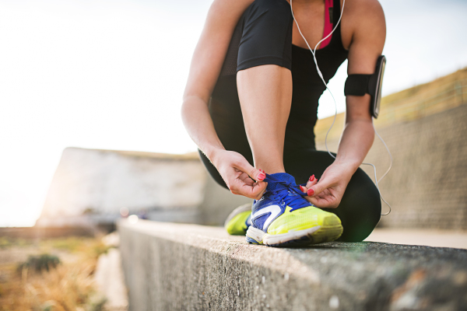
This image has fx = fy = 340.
the running shoe near (289, 217) observed depth (cm): 63.6
